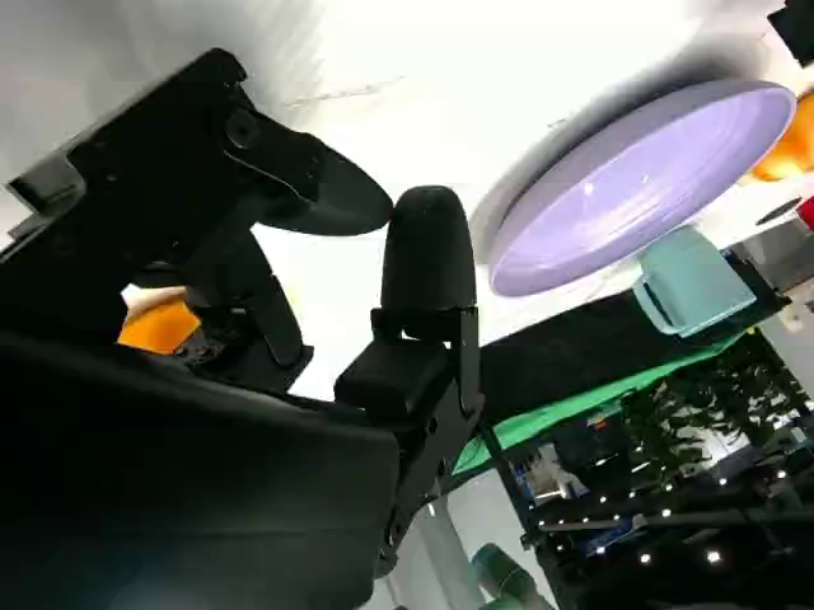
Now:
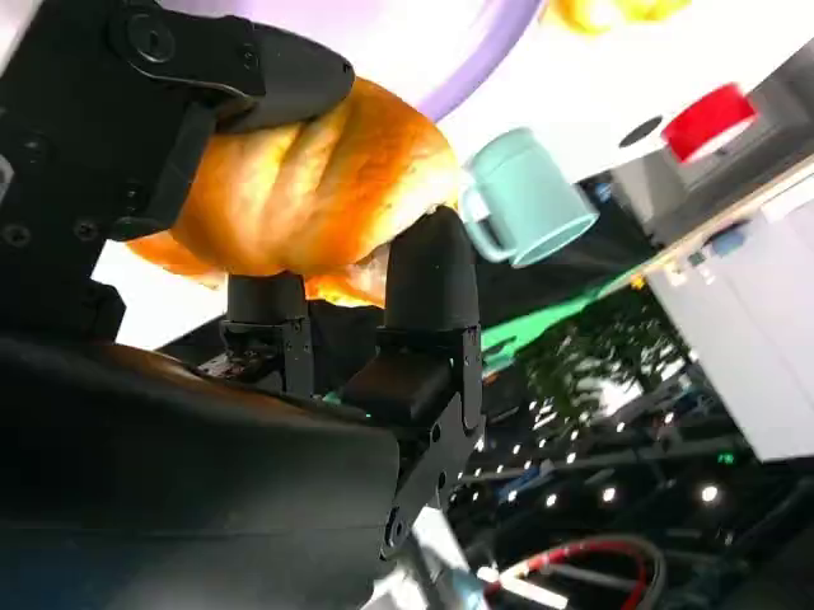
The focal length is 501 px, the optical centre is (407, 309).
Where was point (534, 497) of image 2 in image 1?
[624, 553]
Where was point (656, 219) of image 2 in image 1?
[767, 266]
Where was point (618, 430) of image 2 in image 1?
[721, 484]
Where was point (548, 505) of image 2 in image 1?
[643, 564]
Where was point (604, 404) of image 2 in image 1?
[708, 456]
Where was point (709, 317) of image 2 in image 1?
out of view
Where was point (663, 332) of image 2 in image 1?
[773, 379]
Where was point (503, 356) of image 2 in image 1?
[613, 404]
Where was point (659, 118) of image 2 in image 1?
[798, 199]
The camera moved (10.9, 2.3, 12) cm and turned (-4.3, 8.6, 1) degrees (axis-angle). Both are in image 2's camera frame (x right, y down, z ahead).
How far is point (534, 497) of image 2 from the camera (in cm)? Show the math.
In image 1: (624, 553)
Lens distortion: small
Corrected for the turn = (624, 553) rotated by (4.3, -8.6, -1) degrees = (538, 494)
Disparity in x = 538 - 534 = 4 px, too small to triangulate
Depth ≈ 508.2 cm
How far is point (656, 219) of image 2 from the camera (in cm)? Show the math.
In image 1: (767, 266)
Lens distortion: small
Corrected for the turn = (767, 266) rotated by (4.3, -8.6, -1) degrees = (665, 228)
Disparity in x = 665 - 656 = 9 px, too small to triangulate
Depth ≈ 204.7 cm
